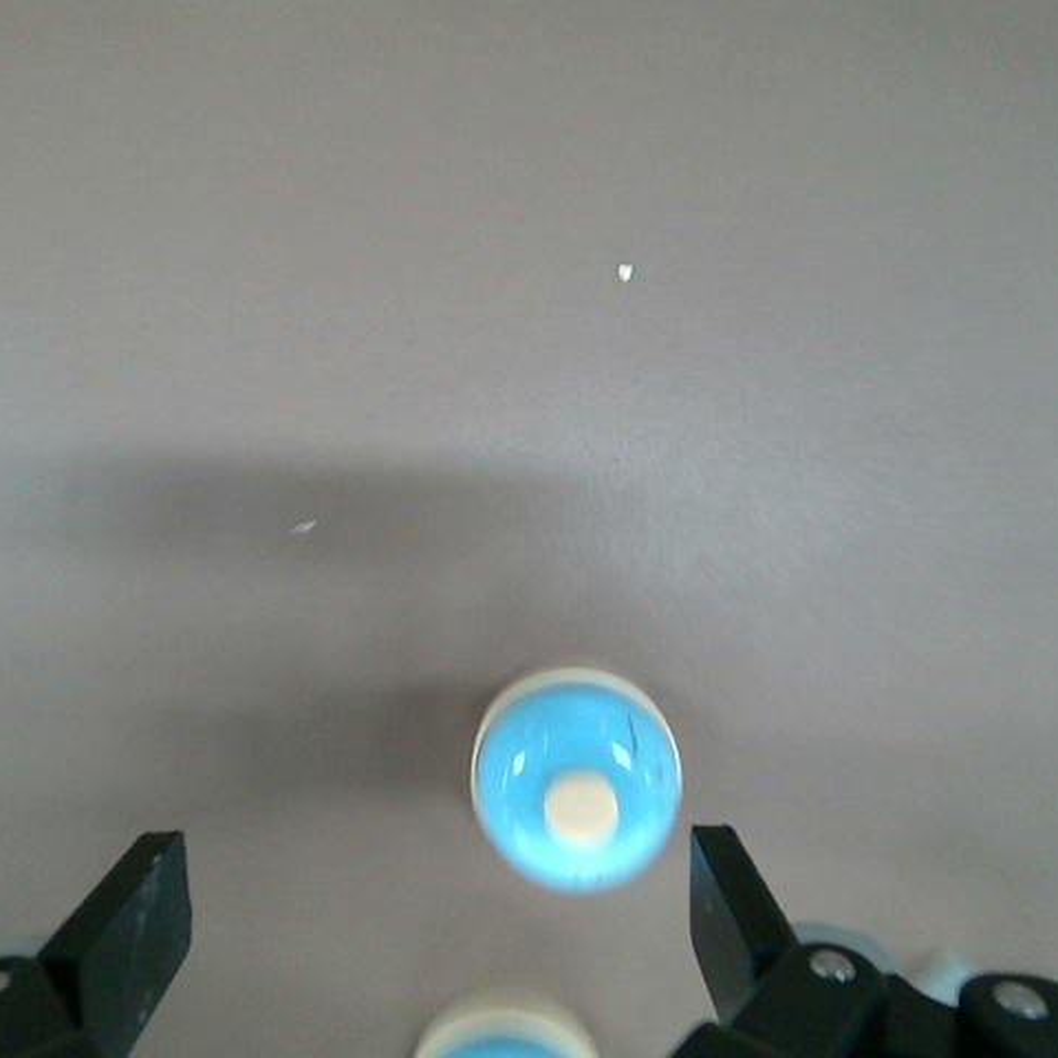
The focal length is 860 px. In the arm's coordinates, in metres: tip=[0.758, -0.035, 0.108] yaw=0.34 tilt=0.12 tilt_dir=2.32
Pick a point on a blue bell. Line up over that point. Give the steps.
Blue bell: pixel (578, 781)
Going straight down, the gripper lands at: (473, 719)
Gap right in the picture ≈ 0.031 m
Gap up in the picture ≈ -0.009 m
Picture right, in the arm's axes = (cos(yaw), sin(yaw)) = (cos(0.34), sin(0.34)) = (0.943, 0.333)
Picture up, in the arm's axes = (-sin(yaw), cos(yaw)) = (-0.333, 0.943)
Move = gap right × picture right + gap up × picture up = 0.031 × (0.943, 0.333) + (-0.009) × (-0.333, 0.943) = (0.032, 0.002) m
New position = tip + move = (0.758, -0.035) + (0.032, 0.002) = (0.790, -0.033) m
Length of the move = √(0.032² + 0.002²) = 0.032 m
Already lined up (within 0.02 m)? 0.032 ≥ 0.02, so no
